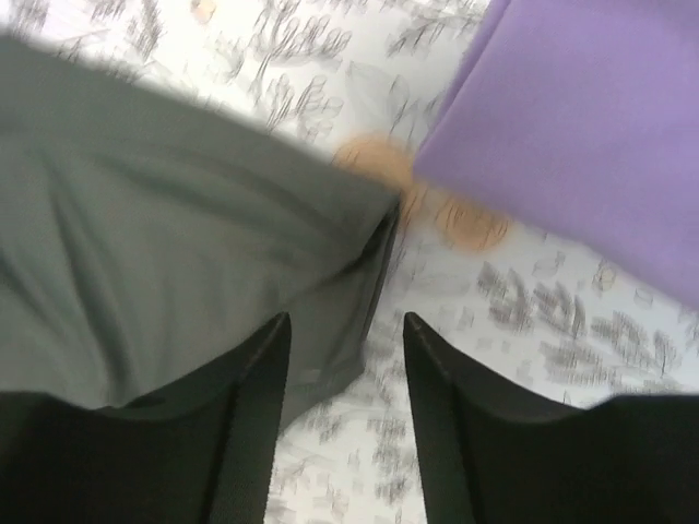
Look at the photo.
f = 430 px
> how far away is the grey t-shirt near (163, 219) from the camera in this shot
Use centimeters. Digits only.
18.5
> Tell me the distance from the viewpoint to the purple t-shirt near (590, 121). Use centimeters. Digits only.
13.0
> What's the range from the camera to the surface at (320, 448), in centimeters? Digits only.
21.5
> Okay, the surface at (15, 359) versus the surface at (355, 252): which one's closer to the camera?
surface at (355, 252)
> Give the 3D distance separating the surface at (265, 226) and the purple t-shirt near (590, 121). Use centimeters. Digits only.
12.2
> How far off is the surface at (346, 47) from whoever took this picture, in centimeters? Digits only.
15.2
> Which of the surface at (258, 498) or the surface at (265, 226) is the shorter distance from the camera?
surface at (258, 498)
> Tell me how far into the scene the surface at (362, 378) sits, measured from the camera. Use centimeters. Digits only.
19.7
